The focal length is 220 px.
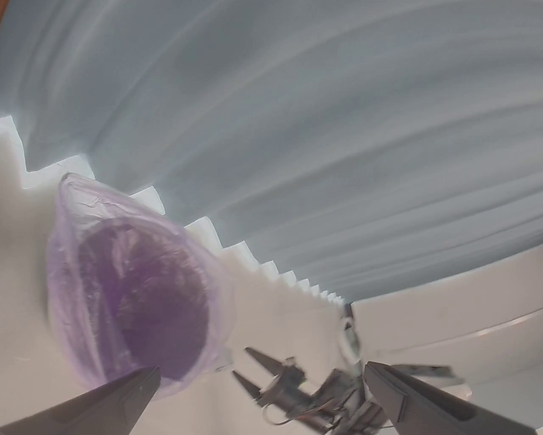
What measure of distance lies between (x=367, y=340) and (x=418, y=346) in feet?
1.774

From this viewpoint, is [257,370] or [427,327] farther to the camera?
[427,327]

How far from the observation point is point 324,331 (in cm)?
148.6

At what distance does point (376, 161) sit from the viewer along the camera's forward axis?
0.538m

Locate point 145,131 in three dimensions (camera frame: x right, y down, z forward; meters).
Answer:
(-0.217, -0.159, 0.350)

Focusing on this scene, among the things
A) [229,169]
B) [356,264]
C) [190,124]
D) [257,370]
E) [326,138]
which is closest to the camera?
[190,124]

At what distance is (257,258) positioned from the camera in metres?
0.922

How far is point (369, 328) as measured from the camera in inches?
77.82

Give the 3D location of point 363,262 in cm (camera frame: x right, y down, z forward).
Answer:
(47.7, 21.8, 107.7)

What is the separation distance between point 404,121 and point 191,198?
1.601 ft

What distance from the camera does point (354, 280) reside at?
4.498ft

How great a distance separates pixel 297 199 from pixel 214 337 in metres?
0.443

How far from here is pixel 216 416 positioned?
1.469 feet

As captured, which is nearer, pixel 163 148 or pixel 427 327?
pixel 163 148

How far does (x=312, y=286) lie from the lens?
1.425m

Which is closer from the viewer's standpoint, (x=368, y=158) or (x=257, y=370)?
(x=368, y=158)

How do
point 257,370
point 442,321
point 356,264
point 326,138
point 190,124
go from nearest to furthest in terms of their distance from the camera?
1. point 190,124
2. point 326,138
3. point 257,370
4. point 356,264
5. point 442,321

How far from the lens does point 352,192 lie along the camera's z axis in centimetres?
57.7

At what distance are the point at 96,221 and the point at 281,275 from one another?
1.044 metres

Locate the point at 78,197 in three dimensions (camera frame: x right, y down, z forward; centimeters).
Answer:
(-21.3, -3.2, 19.6)

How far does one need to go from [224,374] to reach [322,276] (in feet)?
2.698

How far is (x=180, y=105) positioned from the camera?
1.038 ft

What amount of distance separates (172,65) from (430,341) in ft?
8.712
